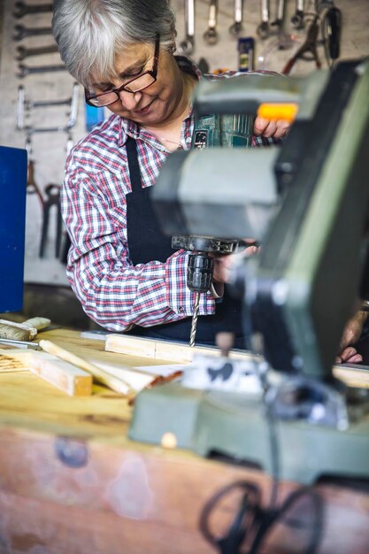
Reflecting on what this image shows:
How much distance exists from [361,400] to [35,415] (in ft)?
1.55

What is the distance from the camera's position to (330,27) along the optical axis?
10.2 feet

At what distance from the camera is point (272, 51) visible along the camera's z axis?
3.31 meters

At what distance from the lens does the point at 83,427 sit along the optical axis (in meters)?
0.97

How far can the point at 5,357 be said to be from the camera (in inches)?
56.2

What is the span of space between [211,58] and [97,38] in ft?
5.81

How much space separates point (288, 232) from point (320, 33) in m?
2.71

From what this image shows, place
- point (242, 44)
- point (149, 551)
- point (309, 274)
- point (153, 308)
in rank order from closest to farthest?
1. point (309, 274)
2. point (149, 551)
3. point (153, 308)
4. point (242, 44)

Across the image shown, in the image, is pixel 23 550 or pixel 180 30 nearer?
pixel 23 550

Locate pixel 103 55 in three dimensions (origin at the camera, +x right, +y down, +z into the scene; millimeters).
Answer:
(-214, -583, 1809)

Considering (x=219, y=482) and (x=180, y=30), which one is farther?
(x=180, y=30)

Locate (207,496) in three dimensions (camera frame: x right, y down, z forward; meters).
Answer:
(0.03, 0.26, 0.83)

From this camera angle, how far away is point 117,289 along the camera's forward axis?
1971 millimetres

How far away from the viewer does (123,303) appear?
197 cm

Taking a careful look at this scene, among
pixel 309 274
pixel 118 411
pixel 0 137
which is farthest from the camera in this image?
pixel 0 137

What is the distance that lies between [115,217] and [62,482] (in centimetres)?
130

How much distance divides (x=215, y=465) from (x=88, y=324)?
2962 mm

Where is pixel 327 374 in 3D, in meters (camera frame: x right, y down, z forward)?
(0.17, 0.12, 0.83)

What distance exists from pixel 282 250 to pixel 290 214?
0.16 feet

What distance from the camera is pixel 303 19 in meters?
3.24

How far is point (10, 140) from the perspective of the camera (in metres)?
4.02

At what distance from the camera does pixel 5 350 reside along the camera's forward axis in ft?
5.02

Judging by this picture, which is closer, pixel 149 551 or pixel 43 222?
pixel 149 551
